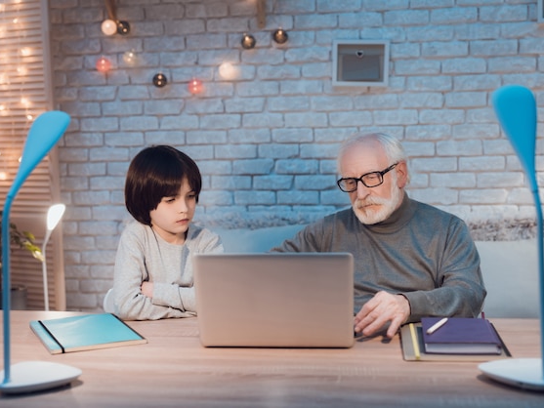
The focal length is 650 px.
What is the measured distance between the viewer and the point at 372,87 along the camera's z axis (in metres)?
3.06

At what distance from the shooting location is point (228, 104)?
3.17 metres

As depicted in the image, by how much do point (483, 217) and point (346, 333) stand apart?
1853 mm

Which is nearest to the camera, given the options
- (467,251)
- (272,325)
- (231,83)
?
(272,325)

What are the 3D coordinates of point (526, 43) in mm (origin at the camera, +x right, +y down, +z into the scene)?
(1151, -726, 2946)

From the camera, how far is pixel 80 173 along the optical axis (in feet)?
10.8

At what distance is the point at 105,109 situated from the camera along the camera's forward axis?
3.26 metres

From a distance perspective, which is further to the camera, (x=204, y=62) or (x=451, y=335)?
(x=204, y=62)

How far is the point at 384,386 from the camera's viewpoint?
1.20 meters

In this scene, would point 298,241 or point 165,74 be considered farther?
point 165,74

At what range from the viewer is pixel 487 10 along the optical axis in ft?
9.70

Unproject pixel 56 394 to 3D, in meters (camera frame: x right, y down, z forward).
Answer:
(-0.39, 0.35, 1.18)

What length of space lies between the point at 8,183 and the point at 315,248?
2.04 meters

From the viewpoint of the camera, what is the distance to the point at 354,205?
210cm

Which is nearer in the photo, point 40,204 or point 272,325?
point 272,325

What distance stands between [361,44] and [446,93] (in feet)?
1.49

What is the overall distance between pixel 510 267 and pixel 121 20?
2.16 meters

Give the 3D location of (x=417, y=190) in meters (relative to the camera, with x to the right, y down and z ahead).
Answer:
(0.69, -0.06, 3.08)

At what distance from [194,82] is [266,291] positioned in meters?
2.01

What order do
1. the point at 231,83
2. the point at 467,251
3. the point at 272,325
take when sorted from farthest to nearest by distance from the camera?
1. the point at 231,83
2. the point at 467,251
3. the point at 272,325

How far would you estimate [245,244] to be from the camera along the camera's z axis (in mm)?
2901

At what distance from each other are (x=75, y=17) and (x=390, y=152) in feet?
6.40

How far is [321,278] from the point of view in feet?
4.34
